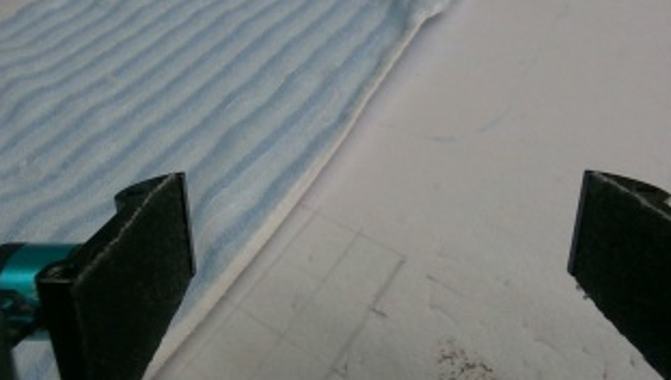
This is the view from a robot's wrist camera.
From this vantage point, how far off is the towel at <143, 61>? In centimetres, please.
around 26.3 cm
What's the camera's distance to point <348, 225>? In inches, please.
around 7.2 in
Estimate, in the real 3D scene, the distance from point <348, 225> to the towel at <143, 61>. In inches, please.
around 6.5 in
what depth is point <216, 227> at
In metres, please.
around 0.184 m
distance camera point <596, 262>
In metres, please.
around 0.090 m
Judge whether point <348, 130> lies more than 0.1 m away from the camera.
yes
